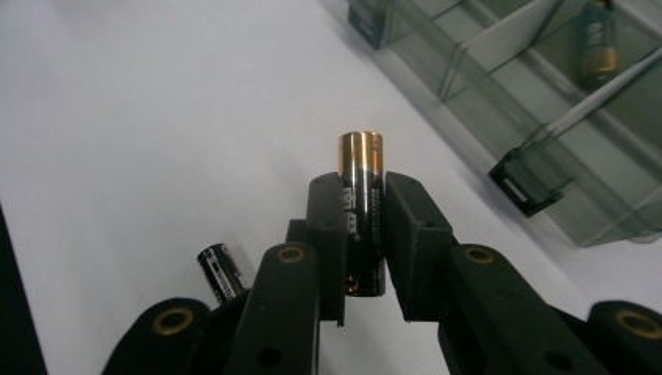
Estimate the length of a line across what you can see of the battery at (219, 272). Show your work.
Real span ~ 1.3 cm
Edge pixels: (208, 278), (235, 265)
Span in the image = sqrt((235 - 208)**2 + (278 - 265)**2) = 30 px
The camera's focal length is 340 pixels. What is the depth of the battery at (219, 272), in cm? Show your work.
Distance = focal length * real span / span in the image = 340 * 1.3 / 30 = 14.7 cm
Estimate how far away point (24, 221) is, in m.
0.175
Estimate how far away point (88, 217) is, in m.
0.173
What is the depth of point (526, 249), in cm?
15.3
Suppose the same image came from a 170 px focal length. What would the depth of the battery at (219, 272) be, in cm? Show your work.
Distance = focal length * real span / span in the image = 170 * 1.3 / 30 = 7.4 cm
